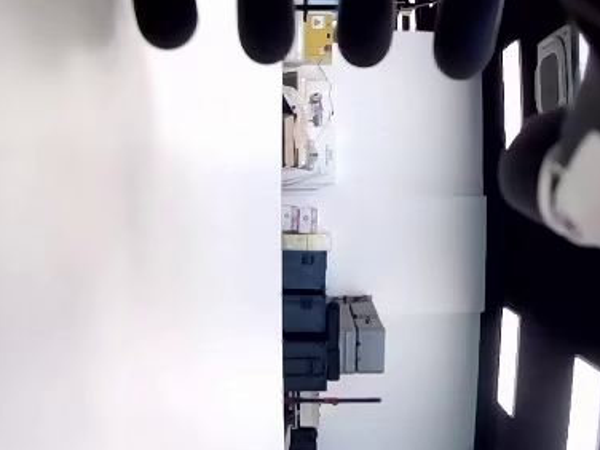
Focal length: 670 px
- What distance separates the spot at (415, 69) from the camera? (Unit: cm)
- Around 445.0 centimeters.
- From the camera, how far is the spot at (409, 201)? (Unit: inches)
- Depth: 181.7 inches.
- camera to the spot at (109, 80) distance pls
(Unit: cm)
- 13.2 centimeters from the camera.
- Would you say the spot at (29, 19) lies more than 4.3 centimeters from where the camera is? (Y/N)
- Y.
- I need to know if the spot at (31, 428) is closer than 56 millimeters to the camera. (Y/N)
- N.
